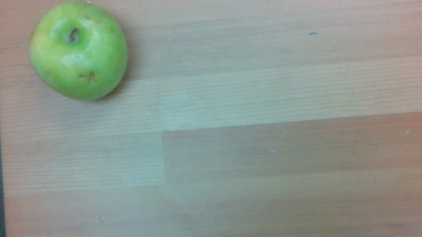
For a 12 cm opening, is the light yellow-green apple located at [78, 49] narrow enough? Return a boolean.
True
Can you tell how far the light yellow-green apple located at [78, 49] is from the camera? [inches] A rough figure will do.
Its depth is about 15 in.
